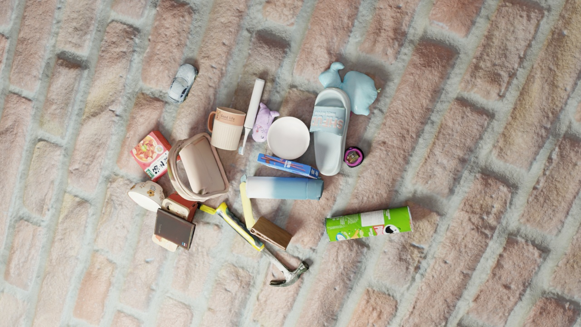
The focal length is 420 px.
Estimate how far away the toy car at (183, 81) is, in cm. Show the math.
Edge pixels: (191, 64), (173, 101)
Physical size ≈ 12.0 cm
Size in the image = √((191 - 173)² + (101 - 64)²) = 41 px
Depth = focal length · physical size / size in the image = 420 · 12.0 / 41 = 122.9 cm
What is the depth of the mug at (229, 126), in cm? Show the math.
Edge pixels: (227, 107), (227, 150)
Physical size ≈ 12.2 cm
Size in the image = 150 - 107 = 43 px
Depth = focal length · physical size / size in the image = 420 · 12.2 / 43 = 119.2 cm
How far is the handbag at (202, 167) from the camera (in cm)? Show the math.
Edge pixels: (183, 139), (205, 201)
Physical size ≈ 17.9 cm
Size in the image = √((205 - 183)² + (201 - 139)²) = 66 px
Depth = focal length · physical size / size in the image = 420 · 17.9 / 66 = 113.9 cm
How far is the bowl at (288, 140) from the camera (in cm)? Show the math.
Edge pixels: (289, 116), (289, 160)
Physical size ≈ 12.2 cm
Size in the image = 160 - 116 = 44 px
Depth = focal length · physical size / size in the image = 420 · 12.2 / 44 = 116.5 cm
